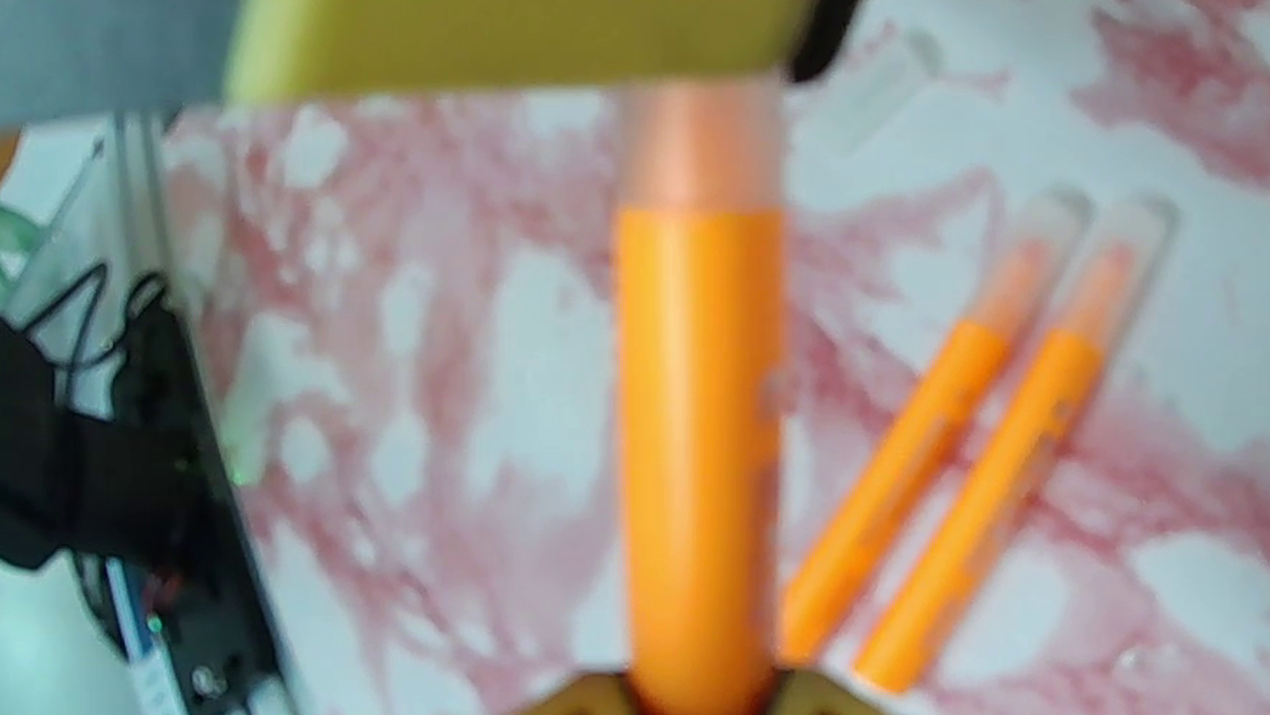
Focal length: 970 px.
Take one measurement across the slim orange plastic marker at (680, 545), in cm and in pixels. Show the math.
Physical span: about 1.4 cm
Opposite edges: (622, 545), (775, 545)
Span in pixels = 775 - 622 = 153 px
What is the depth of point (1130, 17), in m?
0.235
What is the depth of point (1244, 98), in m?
0.213
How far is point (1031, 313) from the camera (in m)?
0.224
